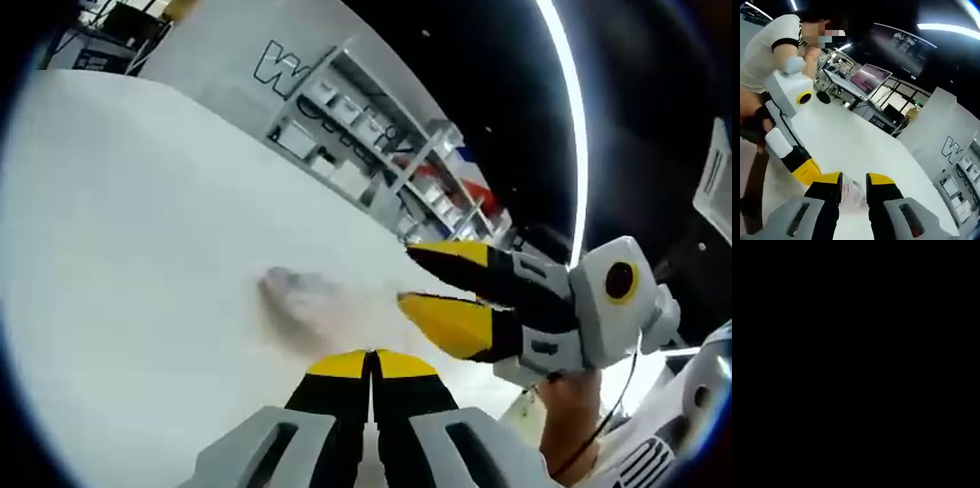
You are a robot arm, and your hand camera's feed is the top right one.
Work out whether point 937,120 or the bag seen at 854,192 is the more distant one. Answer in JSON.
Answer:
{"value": "point 937,120"}
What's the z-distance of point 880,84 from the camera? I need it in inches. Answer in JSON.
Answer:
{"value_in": 24.4}
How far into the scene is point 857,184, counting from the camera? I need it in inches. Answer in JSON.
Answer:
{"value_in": 8.4}
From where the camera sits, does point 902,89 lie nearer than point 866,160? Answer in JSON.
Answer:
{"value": false}
